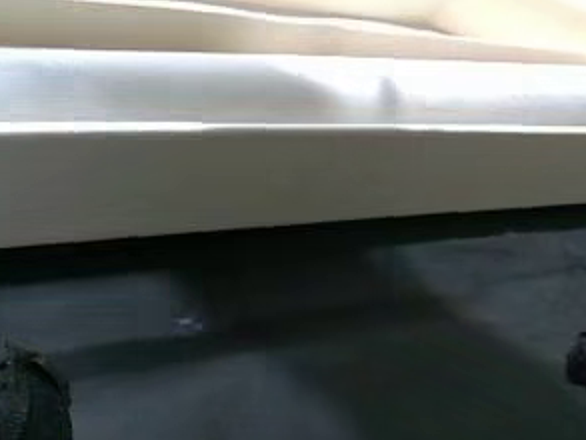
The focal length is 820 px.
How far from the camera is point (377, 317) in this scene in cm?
19.8

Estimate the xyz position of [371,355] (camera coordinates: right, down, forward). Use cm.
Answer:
(1.8, 3.1, 18.7)

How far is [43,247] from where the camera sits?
0.171 meters

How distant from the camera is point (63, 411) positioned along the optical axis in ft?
0.310

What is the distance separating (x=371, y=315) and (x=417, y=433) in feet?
0.114

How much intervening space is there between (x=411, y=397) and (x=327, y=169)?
0.179ft

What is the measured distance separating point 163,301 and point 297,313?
32 mm

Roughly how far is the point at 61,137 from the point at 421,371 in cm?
9.7

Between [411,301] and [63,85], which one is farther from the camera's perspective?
[411,301]

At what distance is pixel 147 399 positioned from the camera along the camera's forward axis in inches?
6.14

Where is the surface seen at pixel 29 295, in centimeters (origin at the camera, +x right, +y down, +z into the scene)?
(-5.4, 1.6, 16.5)

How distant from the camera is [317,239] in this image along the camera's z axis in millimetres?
208

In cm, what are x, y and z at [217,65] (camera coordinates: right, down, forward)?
(-1.7, -3.4, 18.3)

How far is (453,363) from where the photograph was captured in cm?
19.5

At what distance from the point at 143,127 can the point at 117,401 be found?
5.3 cm

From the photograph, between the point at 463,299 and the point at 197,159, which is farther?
the point at 463,299

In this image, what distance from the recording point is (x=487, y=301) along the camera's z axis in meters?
0.219

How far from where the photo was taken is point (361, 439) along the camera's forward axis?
0.165 meters

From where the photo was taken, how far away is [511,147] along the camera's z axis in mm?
221

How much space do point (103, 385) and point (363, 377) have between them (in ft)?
0.192
